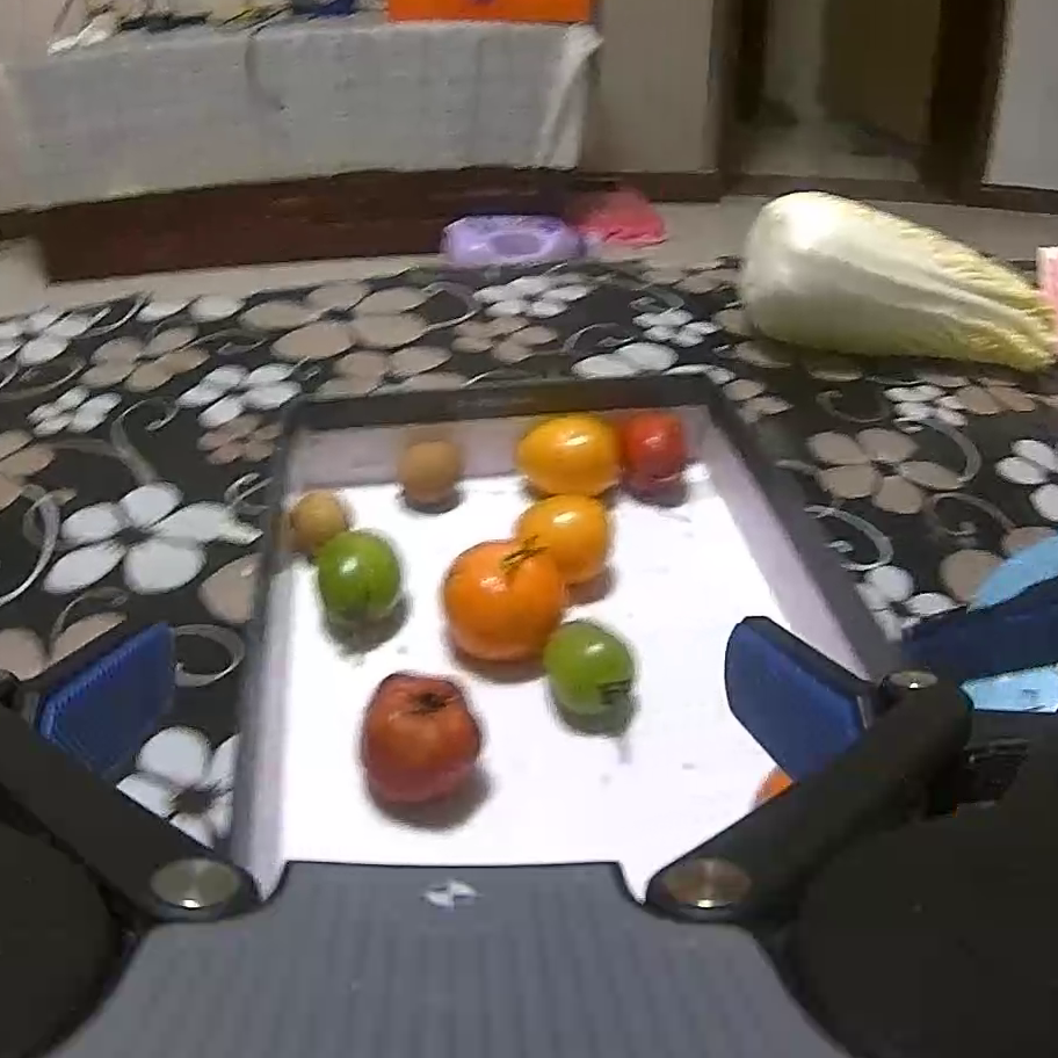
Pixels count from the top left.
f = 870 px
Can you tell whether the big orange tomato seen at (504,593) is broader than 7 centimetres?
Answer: no
